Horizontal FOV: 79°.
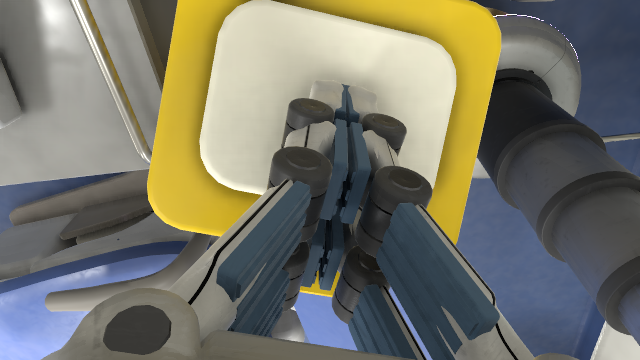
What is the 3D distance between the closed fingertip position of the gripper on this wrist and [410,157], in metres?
0.048

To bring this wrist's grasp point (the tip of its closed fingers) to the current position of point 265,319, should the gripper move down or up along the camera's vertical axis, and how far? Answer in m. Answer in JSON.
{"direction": "down", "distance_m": 0.041}

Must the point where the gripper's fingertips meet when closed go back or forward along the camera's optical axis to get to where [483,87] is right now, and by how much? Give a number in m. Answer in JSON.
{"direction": "forward", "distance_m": 0.042}

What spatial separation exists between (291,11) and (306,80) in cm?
3.0

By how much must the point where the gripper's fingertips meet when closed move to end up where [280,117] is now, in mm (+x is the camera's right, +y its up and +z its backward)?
(-22, 19, -23)

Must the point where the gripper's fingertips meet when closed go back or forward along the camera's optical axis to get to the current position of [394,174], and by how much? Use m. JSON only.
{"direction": "back", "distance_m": 0.052}

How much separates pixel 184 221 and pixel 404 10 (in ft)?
0.473

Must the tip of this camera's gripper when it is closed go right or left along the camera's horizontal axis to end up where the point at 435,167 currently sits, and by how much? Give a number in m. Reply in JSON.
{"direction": "right", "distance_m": 0.049}

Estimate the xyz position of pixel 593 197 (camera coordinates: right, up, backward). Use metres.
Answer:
(0.329, -0.021, -0.468)

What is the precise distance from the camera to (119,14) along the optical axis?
0.241 m

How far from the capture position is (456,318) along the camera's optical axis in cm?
7.2

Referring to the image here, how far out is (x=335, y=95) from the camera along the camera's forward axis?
0.135 meters

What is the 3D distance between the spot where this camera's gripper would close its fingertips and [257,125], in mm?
42

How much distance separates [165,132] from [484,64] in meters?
0.156

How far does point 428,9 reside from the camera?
0.185m

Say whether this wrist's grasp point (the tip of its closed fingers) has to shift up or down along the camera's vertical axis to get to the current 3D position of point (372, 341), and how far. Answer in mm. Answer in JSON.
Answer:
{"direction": "down", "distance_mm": 50}

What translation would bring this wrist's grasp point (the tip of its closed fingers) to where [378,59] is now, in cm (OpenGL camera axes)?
(2.2, 4.5, -2.5)

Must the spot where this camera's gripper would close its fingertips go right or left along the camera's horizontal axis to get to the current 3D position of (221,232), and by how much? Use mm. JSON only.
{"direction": "left", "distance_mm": 52}

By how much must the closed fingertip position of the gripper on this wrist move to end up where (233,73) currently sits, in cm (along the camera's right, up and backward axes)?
(-4.2, 3.8, -2.0)

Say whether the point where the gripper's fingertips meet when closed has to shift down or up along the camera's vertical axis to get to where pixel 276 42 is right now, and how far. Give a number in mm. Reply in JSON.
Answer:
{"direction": "up", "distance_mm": 51}
